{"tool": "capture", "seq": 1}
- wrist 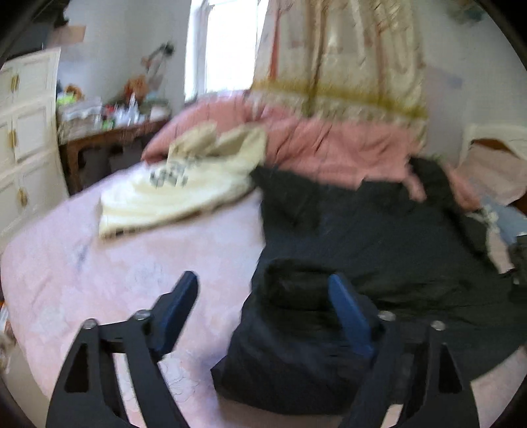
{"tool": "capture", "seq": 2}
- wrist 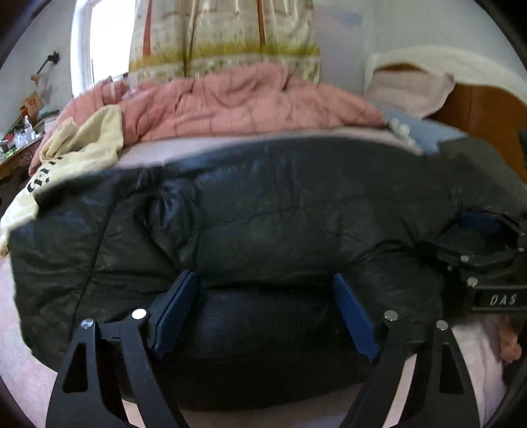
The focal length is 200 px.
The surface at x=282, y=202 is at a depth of five inches.
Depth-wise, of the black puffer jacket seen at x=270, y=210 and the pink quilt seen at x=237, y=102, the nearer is the black puffer jacket.
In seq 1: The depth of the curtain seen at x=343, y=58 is thirty-three inches.
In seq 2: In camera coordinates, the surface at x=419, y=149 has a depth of nineteen inches.
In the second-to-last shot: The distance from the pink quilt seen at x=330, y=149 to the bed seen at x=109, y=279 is twenty-eight inches.
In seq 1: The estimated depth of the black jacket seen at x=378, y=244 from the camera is twelve inches.
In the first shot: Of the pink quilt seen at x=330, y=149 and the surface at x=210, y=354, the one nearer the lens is the surface at x=210, y=354.
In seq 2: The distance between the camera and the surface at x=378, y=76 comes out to thirty-five inches.
